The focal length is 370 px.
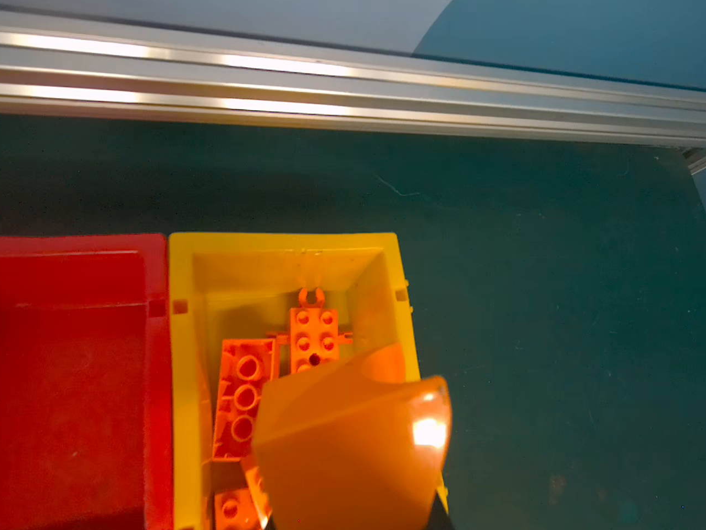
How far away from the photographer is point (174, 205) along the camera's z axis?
25.8 cm

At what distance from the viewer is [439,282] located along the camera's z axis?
0.300 m

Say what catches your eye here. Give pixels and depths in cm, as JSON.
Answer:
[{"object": "orange-filled yellow bin", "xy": [283, 241], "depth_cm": 19.5}]

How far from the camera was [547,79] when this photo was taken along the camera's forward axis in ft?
0.937

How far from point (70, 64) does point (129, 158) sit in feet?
0.241

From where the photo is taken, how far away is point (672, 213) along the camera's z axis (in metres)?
0.412

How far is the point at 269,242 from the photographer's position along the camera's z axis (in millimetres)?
192

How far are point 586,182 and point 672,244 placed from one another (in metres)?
0.114

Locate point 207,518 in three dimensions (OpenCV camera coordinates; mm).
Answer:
(-70, 114, 172)

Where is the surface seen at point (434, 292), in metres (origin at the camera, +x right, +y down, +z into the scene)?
(0.065, 0.022, 0.296)

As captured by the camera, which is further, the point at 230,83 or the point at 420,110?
the point at 420,110

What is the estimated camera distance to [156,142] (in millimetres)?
269

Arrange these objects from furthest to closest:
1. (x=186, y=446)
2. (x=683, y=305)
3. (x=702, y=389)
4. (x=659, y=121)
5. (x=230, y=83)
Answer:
(x=683, y=305), (x=702, y=389), (x=659, y=121), (x=230, y=83), (x=186, y=446)

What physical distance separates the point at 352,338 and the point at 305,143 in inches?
6.07

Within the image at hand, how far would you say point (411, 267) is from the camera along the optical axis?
0.975 feet

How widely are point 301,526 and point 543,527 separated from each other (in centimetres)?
28.5

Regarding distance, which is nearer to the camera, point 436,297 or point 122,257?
point 122,257

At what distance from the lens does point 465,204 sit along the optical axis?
0.332 m
